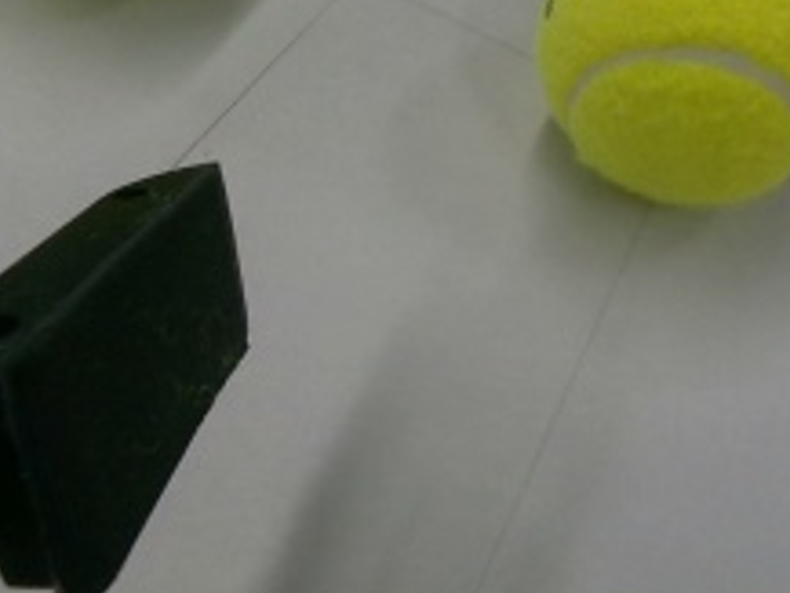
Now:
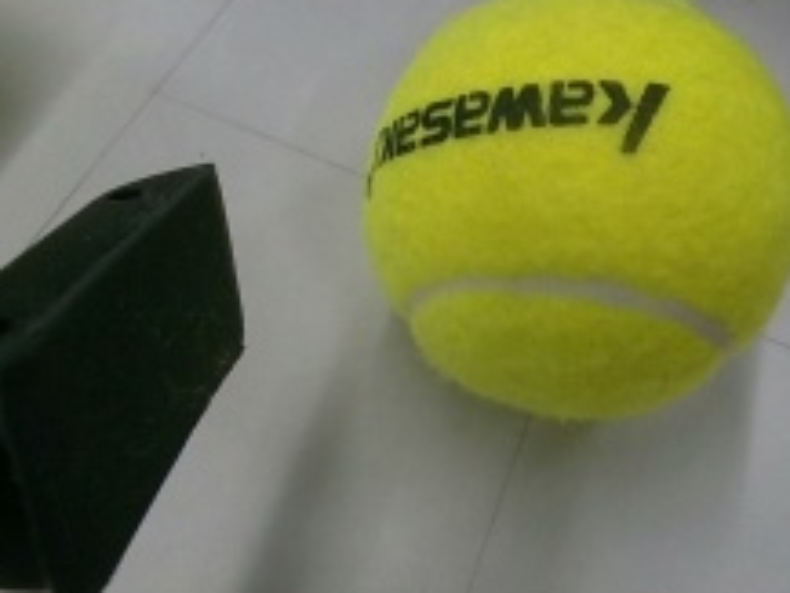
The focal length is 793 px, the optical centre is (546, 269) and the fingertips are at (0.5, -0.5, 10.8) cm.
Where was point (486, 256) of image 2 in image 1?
[644, 31]
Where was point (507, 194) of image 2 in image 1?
out of view
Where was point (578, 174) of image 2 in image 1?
out of view
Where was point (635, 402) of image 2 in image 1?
[739, 174]
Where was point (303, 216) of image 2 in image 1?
[468, 69]
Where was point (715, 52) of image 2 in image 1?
out of view
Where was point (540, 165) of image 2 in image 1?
out of view
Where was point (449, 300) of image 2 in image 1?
[611, 73]
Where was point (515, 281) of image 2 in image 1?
[664, 51]
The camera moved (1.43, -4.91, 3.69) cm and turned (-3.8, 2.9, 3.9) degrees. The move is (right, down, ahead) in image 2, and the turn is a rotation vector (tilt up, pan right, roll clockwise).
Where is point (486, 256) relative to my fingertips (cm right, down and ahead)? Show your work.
Same point in image 1: (644, 31)
Lens distortion: small
Corrected for the turn = (644, 31) rotated by (3.8, -2.9, -3.9) degrees = (587, -31)
Disparity in y = -31 - 256 = -287 px
Pixels from centre = -31 - 269 = -300 px
Depth = (focal length * move down - pixels from centre * move ahead) / disparity = (793 * (-4.91) - (-300) * 3.69) / (-287) = (-3893.63 - (-1107)) / (-287) = -2786.63 / (-287) = 9.7 cm
Right of the camera = (x - centre x) * depth / focal length = (486 - 546) * 9.7 / 793 = -0.7 cm
Down from the camera = (y - centre y) * depth / focal length = (256 - 269) * 9.7 / 793 = -0.2 cm
Offset = (right, down, depth) - fingertips = (-0.7, -0.2, 9.7) - (0.5, -0.5, 10.8) = (-1.2, 0.3, -1.1) cm
If I closed now, would that point be between the fingertips? yes
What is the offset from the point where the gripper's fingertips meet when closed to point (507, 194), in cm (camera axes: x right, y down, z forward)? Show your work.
Same point in image 1: out of view, so can't triangulate
Depth ≈ 9.5 cm
Right of the camera = (x - centre x) * depth / focal length = (507 - 546) * 9.5 / 793 = -0.5 cm
Down from the camera = (y - centre y) * depth / focal length = (194 - 269) * 9.5 / 793 = -0.9 cm
Offset = (right, down, depth) - fingertips = (-0.5, -0.9, 9.5) - (0.5, -0.5, 10.8) = (-1.0, -0.4, -1.3) cm
If I closed now, would that point be between the fingertips? yes
